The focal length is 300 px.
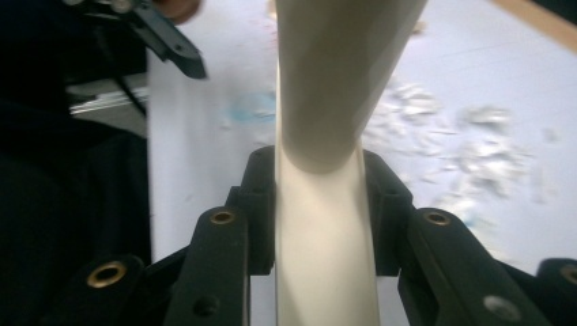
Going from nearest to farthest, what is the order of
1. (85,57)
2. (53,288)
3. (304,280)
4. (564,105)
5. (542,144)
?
(304,280) < (53,288) < (542,144) < (564,105) < (85,57)

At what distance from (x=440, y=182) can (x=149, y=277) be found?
238mm

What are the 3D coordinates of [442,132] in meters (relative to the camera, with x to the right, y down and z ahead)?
(0.147, -0.030, 0.278)

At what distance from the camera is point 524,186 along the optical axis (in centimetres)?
24.1

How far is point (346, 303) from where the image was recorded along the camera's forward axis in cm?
7.2

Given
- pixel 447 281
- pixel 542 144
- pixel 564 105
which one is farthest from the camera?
pixel 564 105

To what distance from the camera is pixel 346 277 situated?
0.075 meters

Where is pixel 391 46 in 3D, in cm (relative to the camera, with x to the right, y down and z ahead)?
(2.2, -2.5, 6.2)

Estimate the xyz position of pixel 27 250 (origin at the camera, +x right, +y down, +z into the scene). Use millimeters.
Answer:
(-194, 65, 219)

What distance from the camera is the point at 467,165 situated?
254mm

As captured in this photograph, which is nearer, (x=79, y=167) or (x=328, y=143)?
(x=328, y=143)

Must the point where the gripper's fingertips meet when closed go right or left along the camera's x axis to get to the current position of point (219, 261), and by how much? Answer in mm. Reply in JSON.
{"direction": "left", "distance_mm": 23}

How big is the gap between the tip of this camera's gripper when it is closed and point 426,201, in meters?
0.159

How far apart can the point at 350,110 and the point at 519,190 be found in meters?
0.239

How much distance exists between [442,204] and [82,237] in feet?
0.982

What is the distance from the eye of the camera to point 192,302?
50 mm

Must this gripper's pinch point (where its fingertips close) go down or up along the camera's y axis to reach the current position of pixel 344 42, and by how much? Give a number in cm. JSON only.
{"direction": "up", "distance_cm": 3.3}

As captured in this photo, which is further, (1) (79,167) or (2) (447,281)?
(1) (79,167)

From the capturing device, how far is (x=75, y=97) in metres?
1.327

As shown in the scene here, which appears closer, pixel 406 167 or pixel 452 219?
pixel 452 219

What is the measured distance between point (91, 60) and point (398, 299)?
5.266ft

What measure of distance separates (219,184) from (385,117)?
0.560 ft

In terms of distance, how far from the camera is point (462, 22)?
0.402 m

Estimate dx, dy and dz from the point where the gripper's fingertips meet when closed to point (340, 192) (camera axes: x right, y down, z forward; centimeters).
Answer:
(0.7, 0.0, -2.3)

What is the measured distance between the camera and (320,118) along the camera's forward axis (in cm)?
8.0

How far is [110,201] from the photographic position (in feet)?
0.914

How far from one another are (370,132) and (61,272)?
0.924ft
